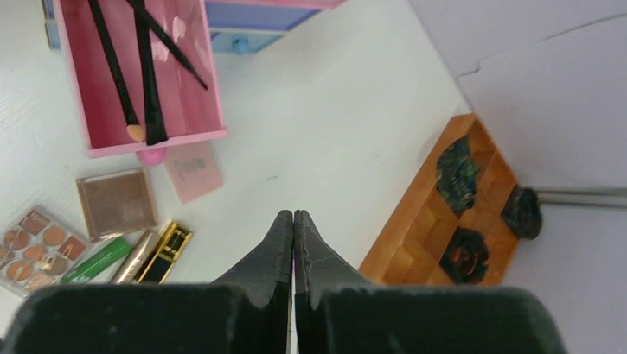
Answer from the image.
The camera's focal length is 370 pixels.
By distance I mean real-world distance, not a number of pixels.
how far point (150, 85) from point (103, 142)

about 0.040 meters

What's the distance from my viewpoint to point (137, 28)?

about 0.206 meters

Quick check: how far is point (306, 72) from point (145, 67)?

about 0.339 meters

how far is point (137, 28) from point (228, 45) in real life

about 0.228 meters

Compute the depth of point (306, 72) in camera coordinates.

about 0.517 meters

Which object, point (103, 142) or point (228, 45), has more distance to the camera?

point (228, 45)

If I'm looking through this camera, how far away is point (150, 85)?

about 0.196 meters

